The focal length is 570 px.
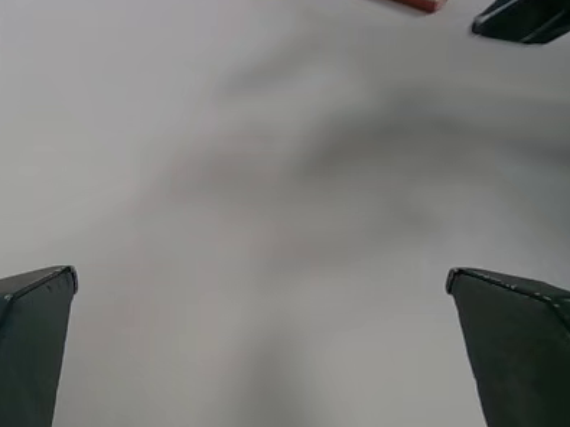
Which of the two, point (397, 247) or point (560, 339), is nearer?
point (560, 339)

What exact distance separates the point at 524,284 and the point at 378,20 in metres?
0.35

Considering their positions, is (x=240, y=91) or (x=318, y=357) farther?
(x=240, y=91)

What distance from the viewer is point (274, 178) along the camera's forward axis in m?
0.25

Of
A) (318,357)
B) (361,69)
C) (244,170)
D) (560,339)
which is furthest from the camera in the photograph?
(361,69)

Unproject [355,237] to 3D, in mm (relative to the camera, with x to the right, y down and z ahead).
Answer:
(27, 9, 224)

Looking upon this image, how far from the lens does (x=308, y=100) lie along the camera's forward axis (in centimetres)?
30.4

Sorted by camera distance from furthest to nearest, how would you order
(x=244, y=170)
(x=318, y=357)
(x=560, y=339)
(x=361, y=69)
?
1. (x=361, y=69)
2. (x=244, y=170)
3. (x=318, y=357)
4. (x=560, y=339)

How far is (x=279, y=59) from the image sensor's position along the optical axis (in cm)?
34.0

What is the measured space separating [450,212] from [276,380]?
116 mm

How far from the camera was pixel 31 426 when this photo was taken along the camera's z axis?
7.1cm

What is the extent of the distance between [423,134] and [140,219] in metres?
0.15

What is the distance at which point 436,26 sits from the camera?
16.24 inches

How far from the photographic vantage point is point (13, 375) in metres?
0.07

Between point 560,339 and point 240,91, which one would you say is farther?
point 240,91

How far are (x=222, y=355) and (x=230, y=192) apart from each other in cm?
8.2

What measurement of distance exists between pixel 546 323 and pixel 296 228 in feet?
0.49

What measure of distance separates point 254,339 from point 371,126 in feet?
0.48

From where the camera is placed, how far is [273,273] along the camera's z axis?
0.669ft

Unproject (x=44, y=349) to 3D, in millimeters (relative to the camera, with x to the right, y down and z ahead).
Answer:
(-36, 20, 80)

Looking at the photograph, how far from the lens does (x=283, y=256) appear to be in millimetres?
212

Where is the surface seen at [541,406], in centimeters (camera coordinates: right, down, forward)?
(3.4, 2.6, 7.8)

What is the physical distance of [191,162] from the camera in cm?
24.8
